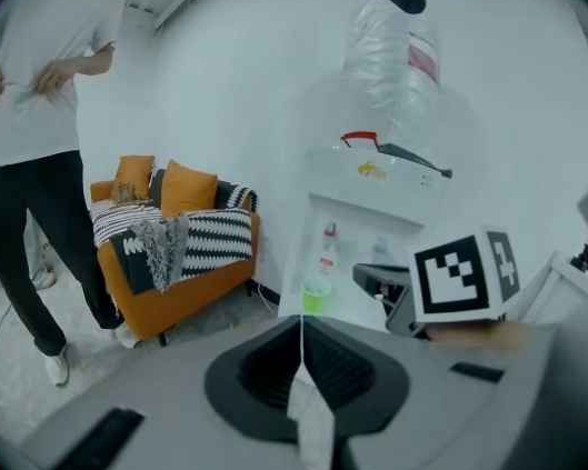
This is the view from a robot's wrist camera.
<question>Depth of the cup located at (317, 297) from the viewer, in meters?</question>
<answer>Approx. 0.324 meters</answer>
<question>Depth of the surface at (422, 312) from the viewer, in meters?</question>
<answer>Approx. 0.104 meters</answer>
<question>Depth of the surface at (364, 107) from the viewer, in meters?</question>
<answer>Approx. 0.497 meters</answer>
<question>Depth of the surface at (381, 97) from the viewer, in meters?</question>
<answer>Approx. 0.262 meters</answer>
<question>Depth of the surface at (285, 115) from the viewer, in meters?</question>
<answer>Approx. 0.661 meters</answer>
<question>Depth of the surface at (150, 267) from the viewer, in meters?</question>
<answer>Approx. 0.411 meters</answer>
